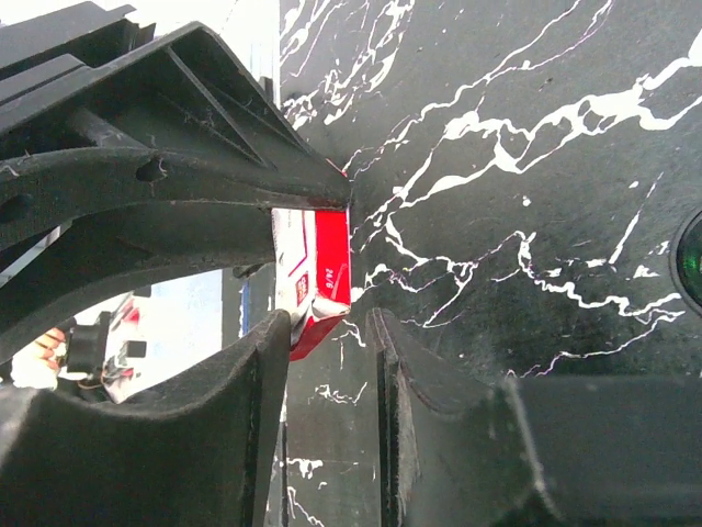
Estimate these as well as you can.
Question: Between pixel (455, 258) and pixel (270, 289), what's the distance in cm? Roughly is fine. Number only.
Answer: 20

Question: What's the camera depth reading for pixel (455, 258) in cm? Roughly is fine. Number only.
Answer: 20

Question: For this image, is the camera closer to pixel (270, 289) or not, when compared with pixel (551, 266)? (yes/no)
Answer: No.

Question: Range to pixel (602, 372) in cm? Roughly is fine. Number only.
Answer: 14

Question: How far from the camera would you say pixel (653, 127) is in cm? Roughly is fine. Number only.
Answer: 14

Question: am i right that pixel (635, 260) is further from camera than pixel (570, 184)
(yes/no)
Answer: No.

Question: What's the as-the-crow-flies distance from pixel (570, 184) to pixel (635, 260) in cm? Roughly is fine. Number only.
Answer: 4

